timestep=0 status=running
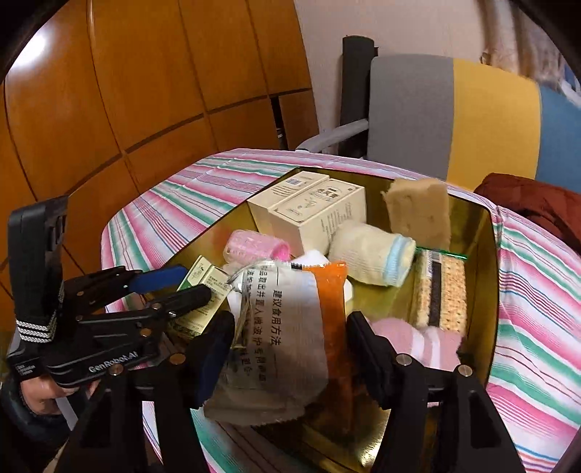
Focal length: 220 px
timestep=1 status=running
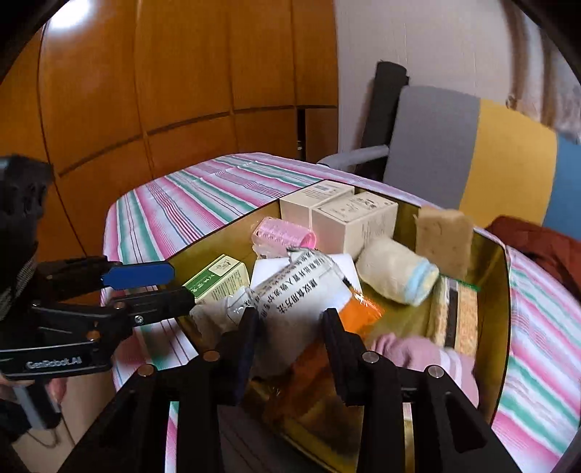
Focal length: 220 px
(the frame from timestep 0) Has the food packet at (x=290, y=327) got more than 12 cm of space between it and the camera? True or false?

False

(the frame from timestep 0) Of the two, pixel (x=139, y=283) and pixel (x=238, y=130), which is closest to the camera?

pixel (x=139, y=283)

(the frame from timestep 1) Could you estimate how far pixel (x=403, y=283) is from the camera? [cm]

16.1

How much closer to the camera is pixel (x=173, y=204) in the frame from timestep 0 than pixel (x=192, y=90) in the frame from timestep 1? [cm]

15.4

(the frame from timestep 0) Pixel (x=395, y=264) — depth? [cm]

15.8

